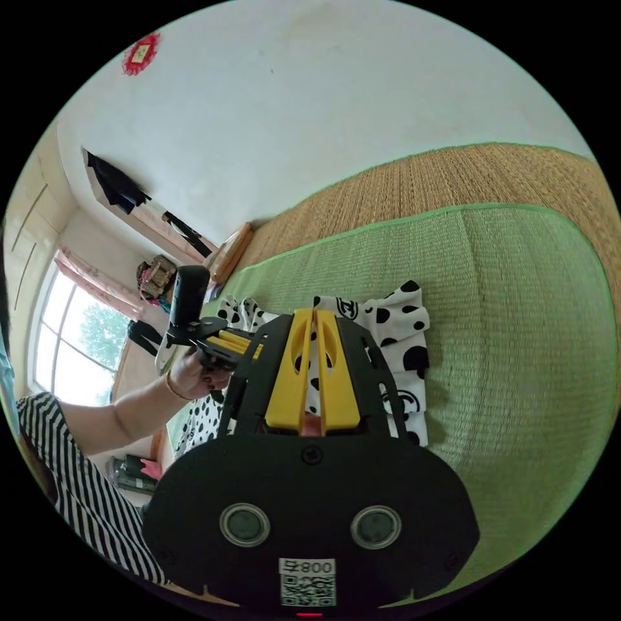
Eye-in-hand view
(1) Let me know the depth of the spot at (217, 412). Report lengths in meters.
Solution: 0.343m
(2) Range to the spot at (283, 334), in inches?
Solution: 3.7in
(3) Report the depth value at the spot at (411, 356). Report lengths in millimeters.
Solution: 156mm
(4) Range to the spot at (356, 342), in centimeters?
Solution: 9.1cm
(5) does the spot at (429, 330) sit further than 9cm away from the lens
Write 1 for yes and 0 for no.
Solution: 1
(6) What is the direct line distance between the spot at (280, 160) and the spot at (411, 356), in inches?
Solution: 26.1in
